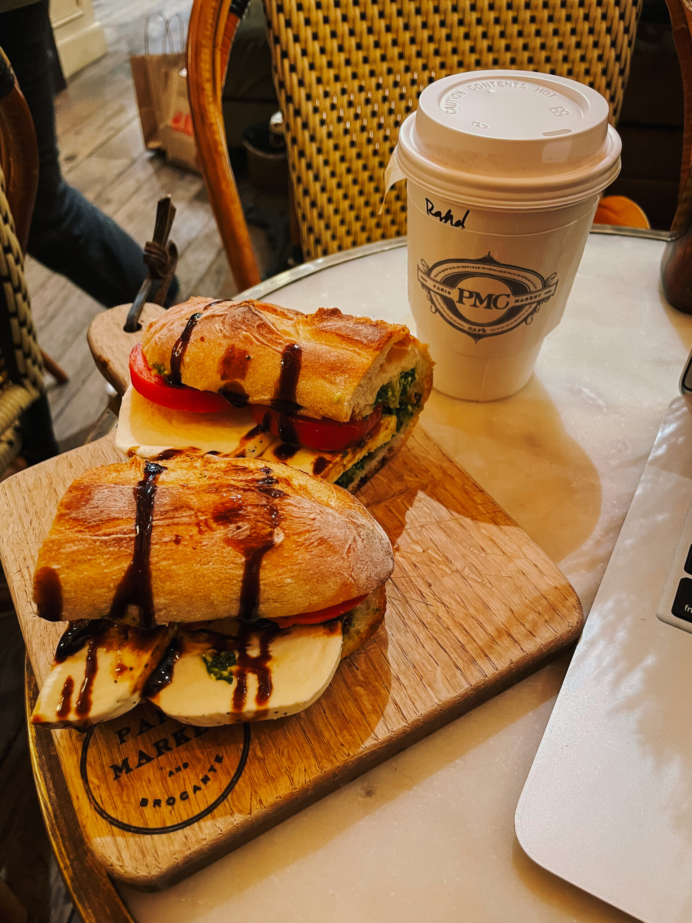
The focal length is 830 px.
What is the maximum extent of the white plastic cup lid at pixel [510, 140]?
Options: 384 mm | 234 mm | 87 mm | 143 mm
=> 87 mm
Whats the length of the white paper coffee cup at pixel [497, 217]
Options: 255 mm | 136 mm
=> 136 mm
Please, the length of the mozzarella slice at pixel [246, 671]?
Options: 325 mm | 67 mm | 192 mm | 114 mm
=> 67 mm
